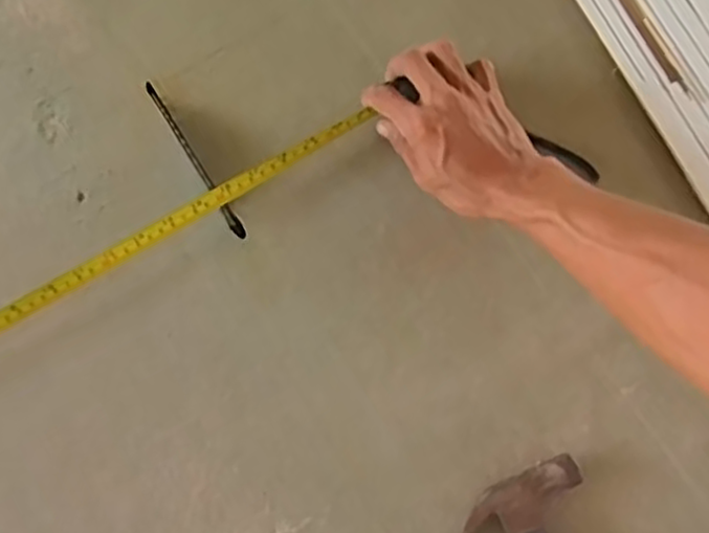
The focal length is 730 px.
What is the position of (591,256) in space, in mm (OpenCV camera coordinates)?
(142, -6, 444)

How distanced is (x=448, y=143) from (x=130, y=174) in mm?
259

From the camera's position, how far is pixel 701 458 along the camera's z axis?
0.53 meters

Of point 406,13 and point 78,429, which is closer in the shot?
point 78,429

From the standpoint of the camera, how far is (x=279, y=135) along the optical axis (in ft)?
1.96

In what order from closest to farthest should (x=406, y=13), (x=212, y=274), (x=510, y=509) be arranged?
(x=510, y=509) → (x=212, y=274) → (x=406, y=13)

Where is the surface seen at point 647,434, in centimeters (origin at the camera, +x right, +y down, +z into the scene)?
(21.0, 12.0, 53.3)

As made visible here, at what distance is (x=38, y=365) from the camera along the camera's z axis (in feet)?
1.79

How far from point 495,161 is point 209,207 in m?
0.22

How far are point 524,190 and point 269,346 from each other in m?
0.22

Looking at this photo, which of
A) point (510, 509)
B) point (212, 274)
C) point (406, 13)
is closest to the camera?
point (510, 509)

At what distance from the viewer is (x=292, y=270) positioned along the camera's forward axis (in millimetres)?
566

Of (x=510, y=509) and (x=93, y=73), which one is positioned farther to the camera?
(x=93, y=73)

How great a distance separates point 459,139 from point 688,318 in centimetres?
19.0

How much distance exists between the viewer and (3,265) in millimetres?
569

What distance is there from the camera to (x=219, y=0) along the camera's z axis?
2.017 feet

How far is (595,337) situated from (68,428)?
0.39 metres

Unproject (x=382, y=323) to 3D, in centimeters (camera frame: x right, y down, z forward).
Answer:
(2.1, 4.3, 55.7)

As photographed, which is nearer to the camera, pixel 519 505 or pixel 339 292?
pixel 519 505

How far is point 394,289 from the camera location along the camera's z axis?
0.56 metres

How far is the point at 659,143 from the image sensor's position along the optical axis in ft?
1.93

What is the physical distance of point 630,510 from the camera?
52.3 centimetres

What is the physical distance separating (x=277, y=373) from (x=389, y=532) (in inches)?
5.42
